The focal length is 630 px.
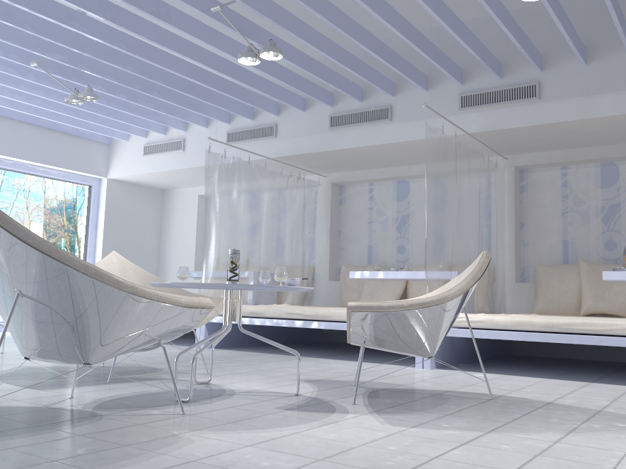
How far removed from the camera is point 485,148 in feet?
20.2

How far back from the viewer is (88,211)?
8369 mm

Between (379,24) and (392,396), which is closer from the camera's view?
(392,396)

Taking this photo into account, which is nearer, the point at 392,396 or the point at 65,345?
the point at 65,345

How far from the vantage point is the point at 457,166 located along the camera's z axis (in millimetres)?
5289

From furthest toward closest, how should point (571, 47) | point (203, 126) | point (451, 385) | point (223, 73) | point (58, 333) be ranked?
1. point (203, 126)
2. point (223, 73)
3. point (571, 47)
4. point (451, 385)
5. point (58, 333)

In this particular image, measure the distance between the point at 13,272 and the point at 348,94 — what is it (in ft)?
14.2

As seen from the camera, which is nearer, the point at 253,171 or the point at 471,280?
the point at 471,280

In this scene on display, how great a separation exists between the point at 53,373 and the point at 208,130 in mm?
4252

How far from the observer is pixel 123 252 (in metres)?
8.61

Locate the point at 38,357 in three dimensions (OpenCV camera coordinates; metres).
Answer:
(-1.05, 0.47, 2.44)

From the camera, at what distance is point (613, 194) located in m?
6.02

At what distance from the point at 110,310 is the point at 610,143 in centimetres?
512

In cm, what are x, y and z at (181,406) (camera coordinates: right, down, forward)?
(-53, 69, 257)

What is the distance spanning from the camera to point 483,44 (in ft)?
16.9

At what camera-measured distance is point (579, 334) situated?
4081 mm

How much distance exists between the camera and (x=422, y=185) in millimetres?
7156

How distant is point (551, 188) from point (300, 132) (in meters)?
2.64

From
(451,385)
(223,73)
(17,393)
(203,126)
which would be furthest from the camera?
(203,126)

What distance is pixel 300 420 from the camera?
2511 millimetres

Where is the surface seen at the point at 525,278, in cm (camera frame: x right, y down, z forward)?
(217, 45, 641)

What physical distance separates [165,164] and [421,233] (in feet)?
10.6

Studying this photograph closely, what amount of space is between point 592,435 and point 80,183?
7.30 metres
